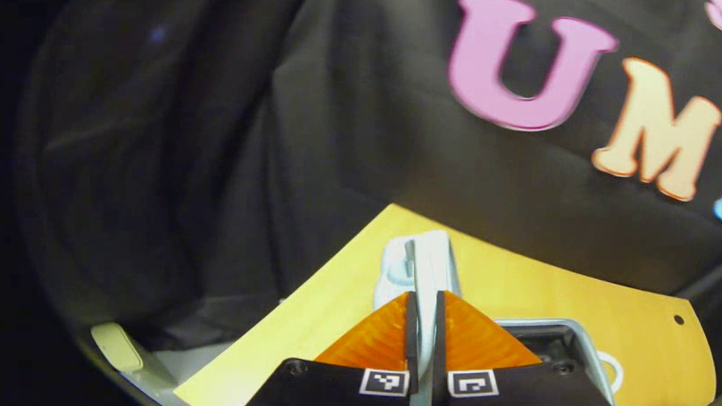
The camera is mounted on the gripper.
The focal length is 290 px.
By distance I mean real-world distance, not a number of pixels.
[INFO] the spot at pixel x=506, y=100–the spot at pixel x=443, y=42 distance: 20cm
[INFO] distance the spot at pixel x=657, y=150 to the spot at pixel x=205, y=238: 115cm
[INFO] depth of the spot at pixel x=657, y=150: 35cm
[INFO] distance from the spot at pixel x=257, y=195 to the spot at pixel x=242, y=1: 59cm
